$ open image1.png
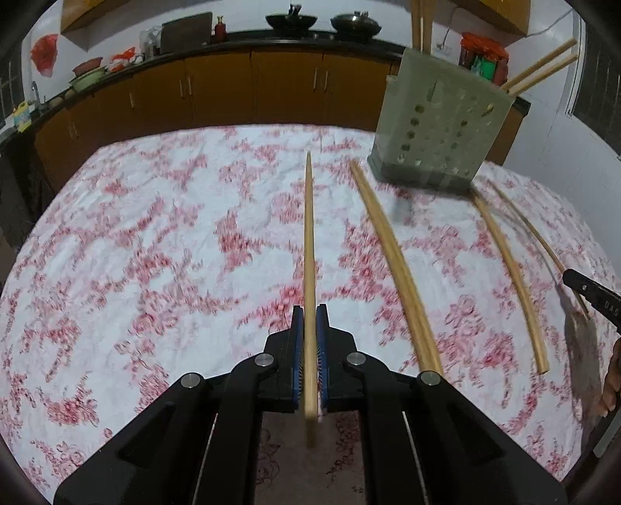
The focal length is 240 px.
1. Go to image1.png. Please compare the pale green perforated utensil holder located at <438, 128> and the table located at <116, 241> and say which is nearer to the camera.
The table
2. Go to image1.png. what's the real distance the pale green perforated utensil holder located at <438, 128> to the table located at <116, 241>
Approximately 31.4 cm
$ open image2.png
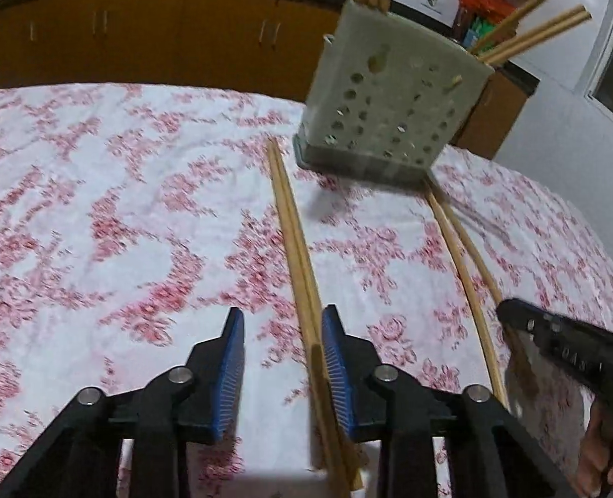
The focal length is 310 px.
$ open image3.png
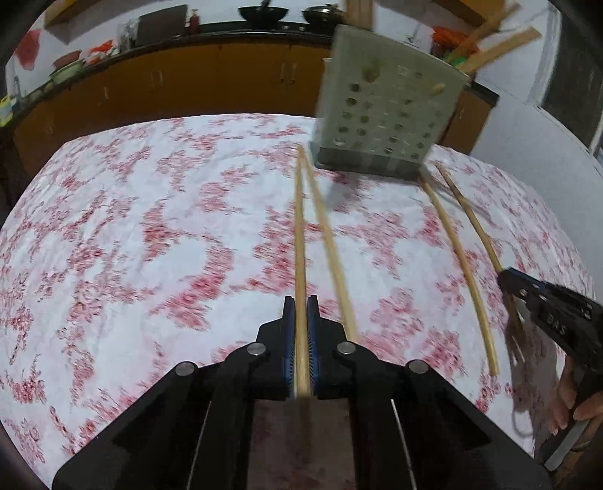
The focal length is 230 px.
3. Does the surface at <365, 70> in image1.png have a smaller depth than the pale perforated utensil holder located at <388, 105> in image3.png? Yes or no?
No
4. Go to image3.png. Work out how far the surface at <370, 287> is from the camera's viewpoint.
Approximately 14.7 cm
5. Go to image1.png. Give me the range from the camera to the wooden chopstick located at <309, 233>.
Approximately 16.7 cm
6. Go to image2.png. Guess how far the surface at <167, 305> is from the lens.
Approximately 14.4 cm
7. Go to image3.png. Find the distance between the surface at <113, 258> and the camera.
Approximately 12.9 cm
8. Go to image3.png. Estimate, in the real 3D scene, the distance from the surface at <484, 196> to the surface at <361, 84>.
Approximately 26.7 cm
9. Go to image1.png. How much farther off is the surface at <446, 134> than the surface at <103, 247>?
Approximately 3.6 cm
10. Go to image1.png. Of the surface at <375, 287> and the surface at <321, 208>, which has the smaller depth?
The surface at <375, 287>
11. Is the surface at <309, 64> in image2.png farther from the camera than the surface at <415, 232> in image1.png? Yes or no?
Yes
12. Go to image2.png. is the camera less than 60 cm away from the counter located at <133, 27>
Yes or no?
No
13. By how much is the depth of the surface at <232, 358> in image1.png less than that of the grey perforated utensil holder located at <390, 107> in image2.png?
10.3 cm
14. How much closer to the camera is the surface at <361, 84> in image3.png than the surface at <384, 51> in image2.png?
2.3 cm
